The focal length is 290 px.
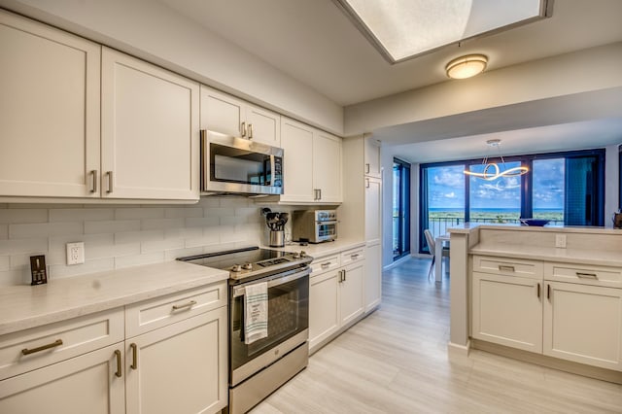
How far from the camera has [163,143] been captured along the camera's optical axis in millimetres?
1759

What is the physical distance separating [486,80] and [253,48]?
1.99m

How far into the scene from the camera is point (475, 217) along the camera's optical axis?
6820 mm

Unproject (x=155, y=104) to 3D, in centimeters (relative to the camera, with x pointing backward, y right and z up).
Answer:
(-172, -93, 61)

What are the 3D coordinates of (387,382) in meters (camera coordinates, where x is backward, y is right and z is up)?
(-2.18, 0.58, -1.33)

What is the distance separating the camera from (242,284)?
179 centimetres

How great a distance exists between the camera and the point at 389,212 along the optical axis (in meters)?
5.77

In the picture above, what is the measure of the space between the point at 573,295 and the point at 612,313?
232mm

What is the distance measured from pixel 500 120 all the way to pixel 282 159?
7.15 ft

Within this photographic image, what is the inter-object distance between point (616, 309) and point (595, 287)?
0.61 ft

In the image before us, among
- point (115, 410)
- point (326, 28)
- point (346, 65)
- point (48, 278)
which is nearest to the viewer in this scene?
point (115, 410)

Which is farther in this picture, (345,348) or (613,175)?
(613,175)

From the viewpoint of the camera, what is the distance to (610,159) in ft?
17.9

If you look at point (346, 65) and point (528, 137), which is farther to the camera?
point (528, 137)

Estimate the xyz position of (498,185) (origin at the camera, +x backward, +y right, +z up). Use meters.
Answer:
(-6.55, 4.27, 0.50)

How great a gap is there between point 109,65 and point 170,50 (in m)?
0.35

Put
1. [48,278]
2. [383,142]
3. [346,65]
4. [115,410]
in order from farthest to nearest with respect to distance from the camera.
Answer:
[383,142]
[346,65]
[48,278]
[115,410]

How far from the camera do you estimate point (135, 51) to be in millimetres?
1583

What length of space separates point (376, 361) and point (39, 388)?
2.21 m

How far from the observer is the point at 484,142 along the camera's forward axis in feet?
16.9

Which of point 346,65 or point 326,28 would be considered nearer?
point 326,28

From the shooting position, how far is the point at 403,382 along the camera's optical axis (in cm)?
218

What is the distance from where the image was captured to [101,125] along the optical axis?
4.90ft
